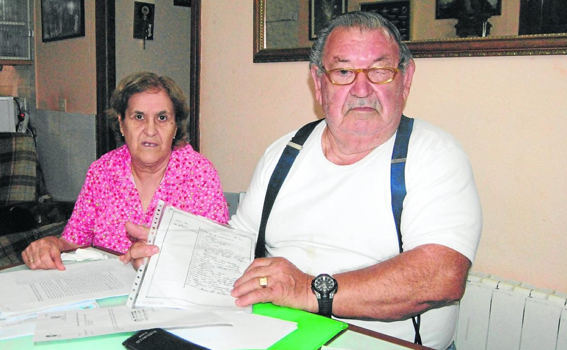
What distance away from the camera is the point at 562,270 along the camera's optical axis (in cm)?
155

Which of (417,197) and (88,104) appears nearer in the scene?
(417,197)

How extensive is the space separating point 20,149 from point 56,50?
1.14m

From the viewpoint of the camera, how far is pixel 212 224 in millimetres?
1200

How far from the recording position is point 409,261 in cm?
114

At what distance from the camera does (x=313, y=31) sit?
208 cm

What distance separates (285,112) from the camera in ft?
7.36

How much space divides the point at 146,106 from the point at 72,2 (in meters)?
2.05

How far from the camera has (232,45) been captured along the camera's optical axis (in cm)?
245

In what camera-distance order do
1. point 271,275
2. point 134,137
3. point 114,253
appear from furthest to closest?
point 134,137, point 114,253, point 271,275

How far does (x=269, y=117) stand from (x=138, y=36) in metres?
1.70

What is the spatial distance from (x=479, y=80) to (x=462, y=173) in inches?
21.5

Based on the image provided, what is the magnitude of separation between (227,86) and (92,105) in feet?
4.54

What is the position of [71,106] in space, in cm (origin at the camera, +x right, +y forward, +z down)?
(-158, 363, -51)

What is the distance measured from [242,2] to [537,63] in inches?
54.9

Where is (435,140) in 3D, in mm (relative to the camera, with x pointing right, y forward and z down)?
(408, 1314, -92)

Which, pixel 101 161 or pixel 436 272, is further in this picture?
pixel 101 161

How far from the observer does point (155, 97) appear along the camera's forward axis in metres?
1.93

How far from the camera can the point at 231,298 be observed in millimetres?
1059

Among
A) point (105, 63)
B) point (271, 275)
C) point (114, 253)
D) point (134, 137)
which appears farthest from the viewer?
point (105, 63)

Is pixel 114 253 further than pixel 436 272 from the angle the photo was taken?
Yes

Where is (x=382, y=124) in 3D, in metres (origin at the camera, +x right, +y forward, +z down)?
(0.28, 1.37, -0.14)

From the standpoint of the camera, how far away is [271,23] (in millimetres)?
2244
